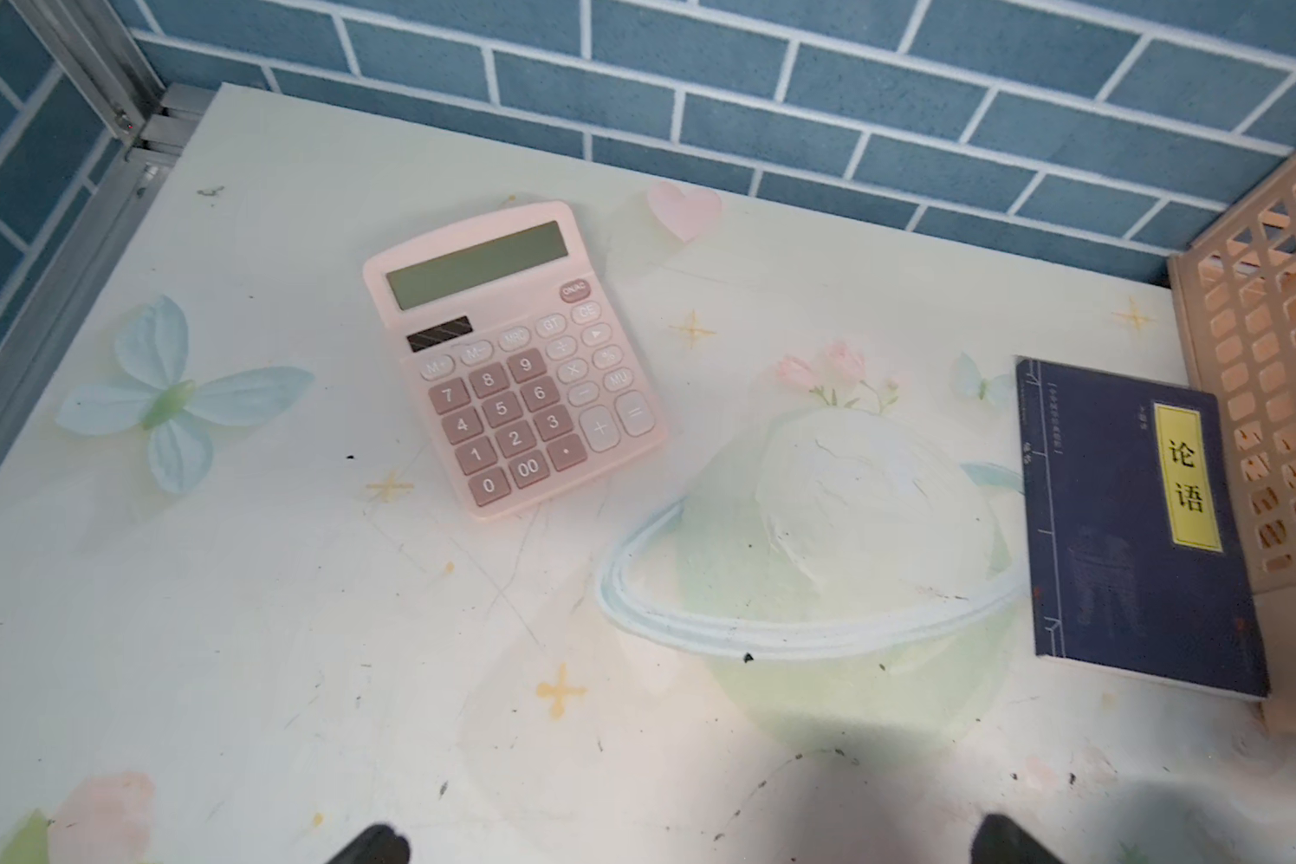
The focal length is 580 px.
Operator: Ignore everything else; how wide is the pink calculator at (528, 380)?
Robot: 11.5 centimetres
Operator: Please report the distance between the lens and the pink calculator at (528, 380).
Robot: 31.1 centimetres
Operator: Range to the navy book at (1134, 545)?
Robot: 34.8 centimetres
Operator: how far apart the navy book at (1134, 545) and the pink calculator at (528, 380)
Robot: 36.4 centimetres
